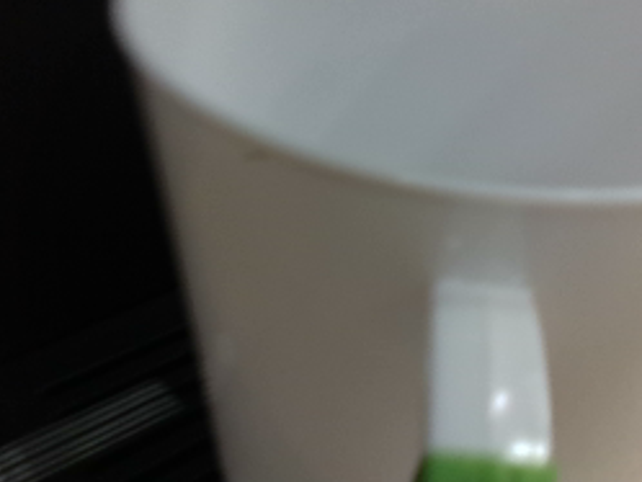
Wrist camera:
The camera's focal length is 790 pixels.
Operator: what is distance of the spot at pixel (112, 369) to the camera
Measure in inches. Reply in plain English.
Robot: The camera's distance to the spot at pixel (112, 369) comes out to 5.9 in.
Operator: Which has the larger depth value, the spot at pixel (135, 367) or the spot at pixel (94, 1)? Reply in plain English.
Robot: Measured from the camera, the farther of the spot at pixel (135, 367) and the spot at pixel (94, 1) is the spot at pixel (135, 367).
Operator: Range to the spot at pixel (174, 398), in inches? Reply in plain English.
Robot: The camera is separated from the spot at pixel (174, 398) by 5.7 in.
